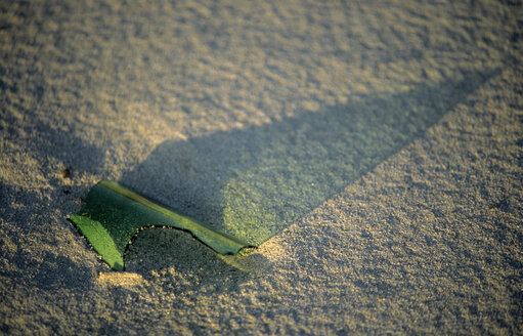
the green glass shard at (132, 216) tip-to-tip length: 6.5 centimetres
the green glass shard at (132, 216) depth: 14.7 centimetres
